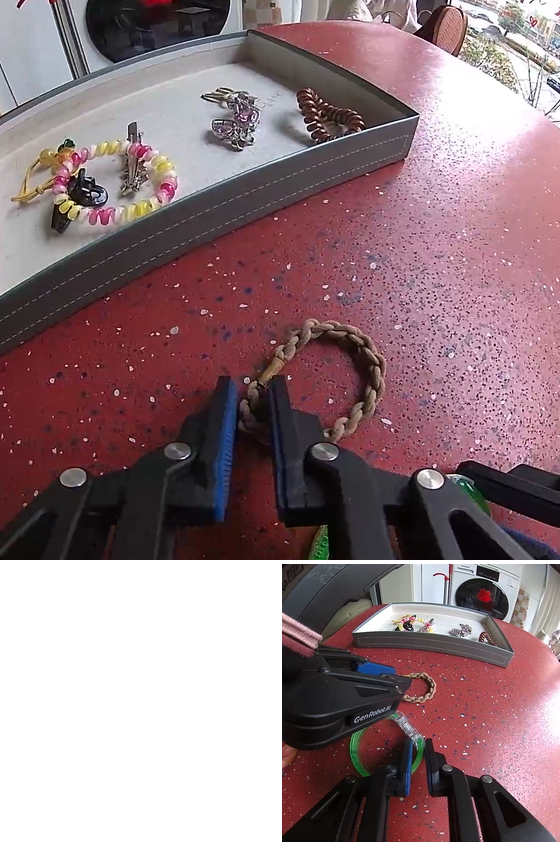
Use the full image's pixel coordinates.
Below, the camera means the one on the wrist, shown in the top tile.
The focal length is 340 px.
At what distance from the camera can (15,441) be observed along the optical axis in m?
0.104

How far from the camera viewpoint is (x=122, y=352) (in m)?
0.132

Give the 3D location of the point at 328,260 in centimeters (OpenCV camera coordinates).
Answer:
(2.3, -1.0, 16.3)

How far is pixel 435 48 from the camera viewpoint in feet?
1.308

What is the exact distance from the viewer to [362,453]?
0.115 meters

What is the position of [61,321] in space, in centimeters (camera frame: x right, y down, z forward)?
(-10.3, 1.9, 13.6)

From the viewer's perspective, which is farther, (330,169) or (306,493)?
(330,169)

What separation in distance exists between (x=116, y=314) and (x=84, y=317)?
17 millimetres

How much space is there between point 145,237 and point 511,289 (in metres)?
0.191

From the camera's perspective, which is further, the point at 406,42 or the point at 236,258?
the point at 406,42

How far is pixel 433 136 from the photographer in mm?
236

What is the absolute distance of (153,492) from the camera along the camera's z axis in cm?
5.8

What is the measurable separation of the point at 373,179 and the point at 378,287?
0.254 ft

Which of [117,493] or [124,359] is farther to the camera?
[124,359]

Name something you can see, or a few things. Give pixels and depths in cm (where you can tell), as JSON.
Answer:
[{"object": "brown coil tie", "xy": [326, 116]}, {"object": "grey tray", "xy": [194, 209], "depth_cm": 13.9}, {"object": "pink-yellow coil tie", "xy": [139, 198]}, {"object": "beige braided bracelet", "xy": [365, 358]}]

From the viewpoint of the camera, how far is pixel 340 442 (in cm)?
11.8

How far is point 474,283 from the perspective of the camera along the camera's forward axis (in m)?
0.161

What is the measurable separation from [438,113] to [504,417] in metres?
0.260
